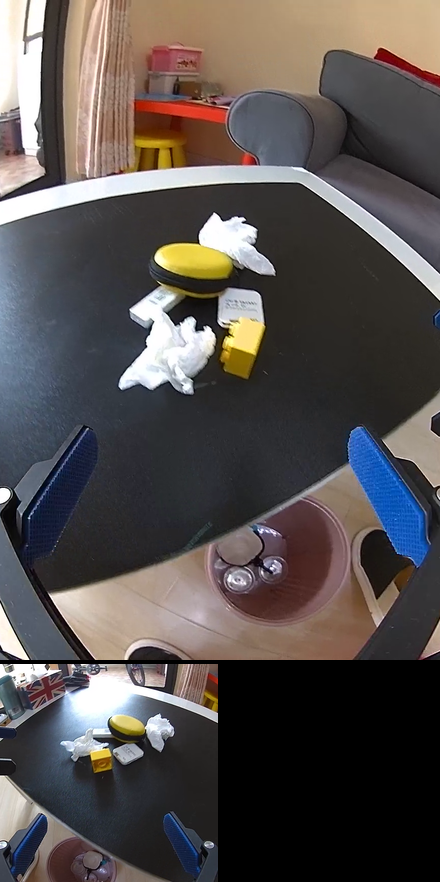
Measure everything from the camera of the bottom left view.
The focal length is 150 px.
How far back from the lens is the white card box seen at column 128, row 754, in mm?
252 mm
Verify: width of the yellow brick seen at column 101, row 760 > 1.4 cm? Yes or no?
yes
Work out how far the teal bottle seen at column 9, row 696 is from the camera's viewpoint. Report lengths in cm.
34.8 cm
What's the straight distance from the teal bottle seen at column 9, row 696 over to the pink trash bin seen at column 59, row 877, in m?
0.608 m
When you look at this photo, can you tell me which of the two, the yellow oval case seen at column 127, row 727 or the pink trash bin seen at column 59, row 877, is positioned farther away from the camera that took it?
the pink trash bin
